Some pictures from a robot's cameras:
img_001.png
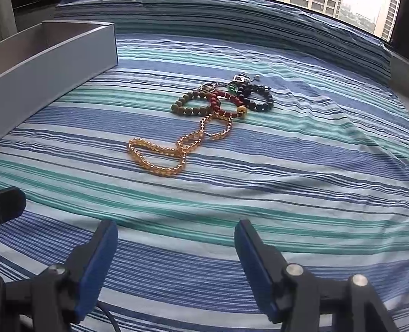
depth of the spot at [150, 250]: 21.2 cm.
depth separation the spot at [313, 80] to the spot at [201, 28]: 10.9 cm.
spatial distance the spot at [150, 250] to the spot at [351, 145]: 35.9 cm.
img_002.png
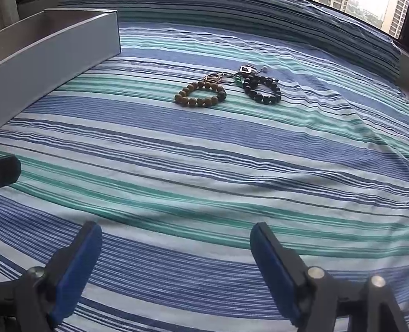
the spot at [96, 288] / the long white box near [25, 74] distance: 33.2 cm.
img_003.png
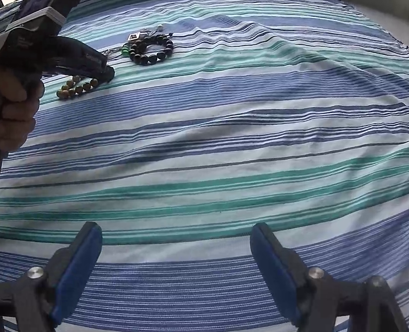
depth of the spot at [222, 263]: 15.3 cm.
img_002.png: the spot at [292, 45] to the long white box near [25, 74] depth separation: 29.9 cm.
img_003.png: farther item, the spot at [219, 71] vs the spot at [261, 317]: The spot at [219, 71].
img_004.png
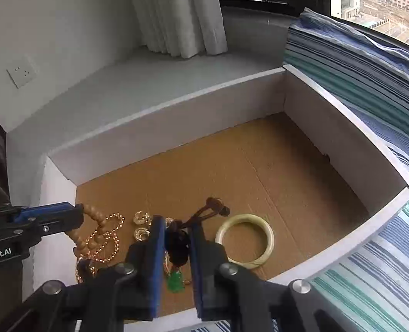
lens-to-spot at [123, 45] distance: 79.8 cm.
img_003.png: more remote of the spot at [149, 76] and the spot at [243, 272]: The spot at [149, 76].
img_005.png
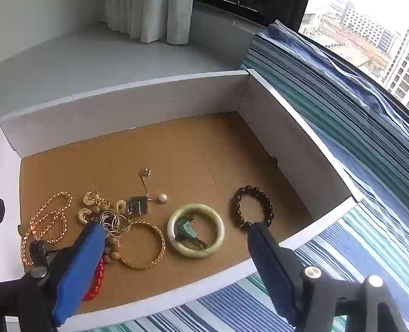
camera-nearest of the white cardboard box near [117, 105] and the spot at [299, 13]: The white cardboard box near [117, 105].
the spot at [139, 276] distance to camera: 26.7 cm.
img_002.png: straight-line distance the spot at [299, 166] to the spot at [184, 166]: 14.5 cm.
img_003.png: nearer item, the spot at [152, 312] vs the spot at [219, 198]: The spot at [152, 312].
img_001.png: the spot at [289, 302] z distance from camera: 6.8 cm.
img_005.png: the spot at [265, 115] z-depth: 41.7 cm.
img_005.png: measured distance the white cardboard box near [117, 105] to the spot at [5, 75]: 48.0 cm.
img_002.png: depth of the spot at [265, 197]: 25.2 cm.
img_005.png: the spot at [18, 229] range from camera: 25.2 cm.
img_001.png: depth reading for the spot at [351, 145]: 35.6 cm.
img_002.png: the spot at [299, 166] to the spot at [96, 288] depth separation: 11.6 cm.
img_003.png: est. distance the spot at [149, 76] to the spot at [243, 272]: 24.7 cm.
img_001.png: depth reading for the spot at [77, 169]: 26.6 cm.
